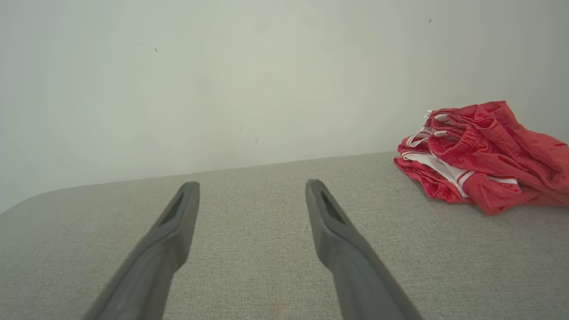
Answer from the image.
The depth of the spot at pixel <14, 77> exceeds that of the spot at pixel <247, 175> by 15.9 centimetres.
The camera sees the spot at pixel <39, 75> at a depth of 61.8 centimetres.
As the crow flies, the spot at pixel <247, 175> to the garment at <496, 155> is 33.5 centimetres.
